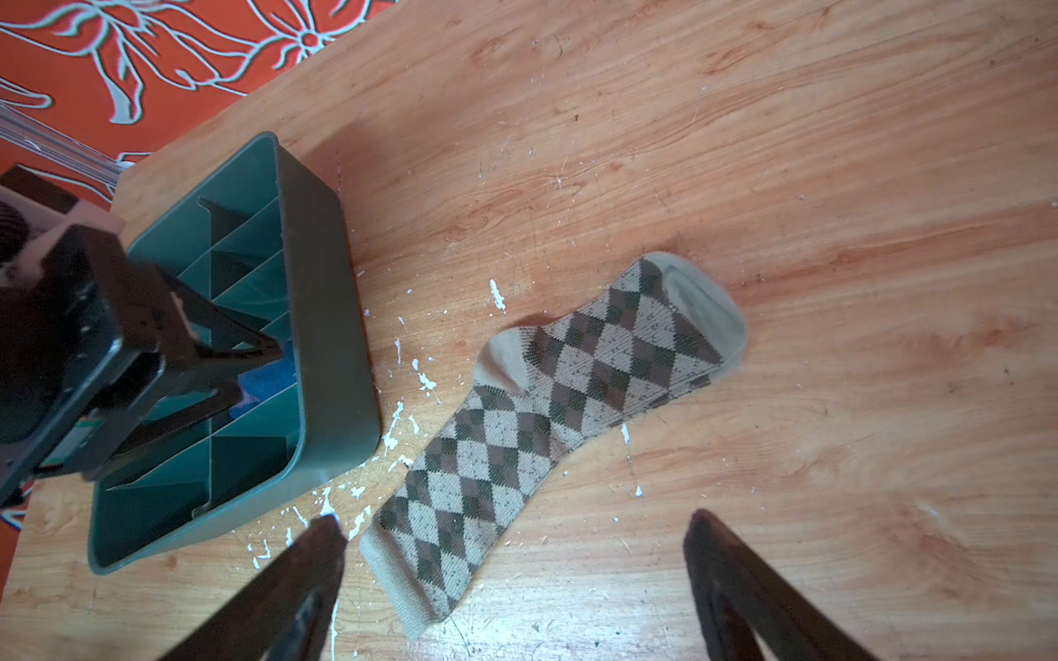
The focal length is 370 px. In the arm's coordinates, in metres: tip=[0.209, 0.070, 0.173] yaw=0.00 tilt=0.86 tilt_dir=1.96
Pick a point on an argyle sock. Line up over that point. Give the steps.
Argyle sock: at (567, 377)
Going straight down, the gripper lands at: (615, 479)
Error right in the picture ≈ -0.025 m
Error up in the picture ≈ 0.061 m
Picture right, in the arm's axes = (cos(yaw), sin(yaw)) = (cos(0.00), sin(0.00)) = (1.000, 0.000)
Picture up, in the arm's axes = (-sin(yaw), cos(yaw)) = (0.000, 1.000)
Move = error right × picture right + error up × picture up = -0.025 × (1.000, 0.000) + 0.061 × (0.000, 1.000) = (-0.025, 0.061) m
Target = tip + move = (0.209, 0.070) + (-0.025, 0.061) = (0.184, 0.131) m
Distance to move = √((-0.025)² + 0.061²) = 0.066 m
Lined up before the move (within 0.02 m)? 0.066 ≥ 0.02, so no
